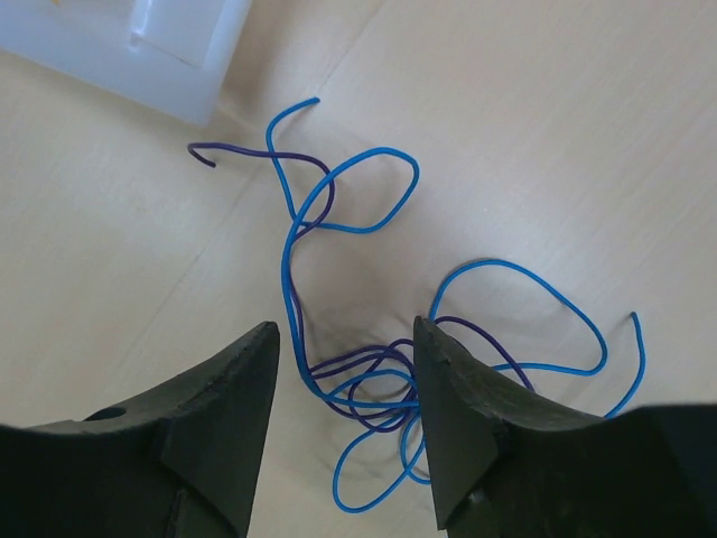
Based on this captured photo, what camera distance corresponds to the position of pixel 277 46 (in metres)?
0.160

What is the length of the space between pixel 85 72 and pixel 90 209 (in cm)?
7.3

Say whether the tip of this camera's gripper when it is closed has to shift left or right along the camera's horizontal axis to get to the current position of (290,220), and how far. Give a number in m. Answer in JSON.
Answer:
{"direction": "left", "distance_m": 0.022}

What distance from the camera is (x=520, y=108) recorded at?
6.52 inches

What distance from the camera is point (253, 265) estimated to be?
0.581 feet

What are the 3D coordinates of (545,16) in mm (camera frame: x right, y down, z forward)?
(67, -93, 159)

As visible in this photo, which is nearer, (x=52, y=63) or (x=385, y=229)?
(x=52, y=63)

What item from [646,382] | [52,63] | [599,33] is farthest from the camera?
[646,382]

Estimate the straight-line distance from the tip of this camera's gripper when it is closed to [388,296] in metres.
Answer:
0.037

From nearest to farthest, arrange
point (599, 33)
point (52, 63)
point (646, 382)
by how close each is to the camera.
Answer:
point (52, 63) < point (599, 33) < point (646, 382)

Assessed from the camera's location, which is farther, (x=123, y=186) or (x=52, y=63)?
(x=123, y=186)

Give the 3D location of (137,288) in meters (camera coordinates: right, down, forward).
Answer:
(-0.091, 0.007, 0.179)

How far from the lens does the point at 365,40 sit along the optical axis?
0.160m

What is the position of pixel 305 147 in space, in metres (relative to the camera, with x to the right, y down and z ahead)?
(-0.021, -0.047, 0.168)

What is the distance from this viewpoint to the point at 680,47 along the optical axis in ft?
0.530

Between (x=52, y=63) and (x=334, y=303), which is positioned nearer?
(x=52, y=63)

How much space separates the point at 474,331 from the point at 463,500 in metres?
0.132

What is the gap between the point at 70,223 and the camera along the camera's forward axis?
17.3 centimetres

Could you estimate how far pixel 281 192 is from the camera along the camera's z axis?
171 mm

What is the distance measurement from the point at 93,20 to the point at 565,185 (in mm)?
163

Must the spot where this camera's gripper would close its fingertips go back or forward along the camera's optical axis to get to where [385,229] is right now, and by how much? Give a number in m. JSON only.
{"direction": "forward", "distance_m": 0.026}

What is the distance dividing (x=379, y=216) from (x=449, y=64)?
0.202 ft

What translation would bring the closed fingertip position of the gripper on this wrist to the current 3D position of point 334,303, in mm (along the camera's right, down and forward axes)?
(-6, -7, 32)

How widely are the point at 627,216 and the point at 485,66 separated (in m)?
0.082

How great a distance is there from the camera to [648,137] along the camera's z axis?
16.8 centimetres

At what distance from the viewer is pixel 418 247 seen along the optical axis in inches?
6.95

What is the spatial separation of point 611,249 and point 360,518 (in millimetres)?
162
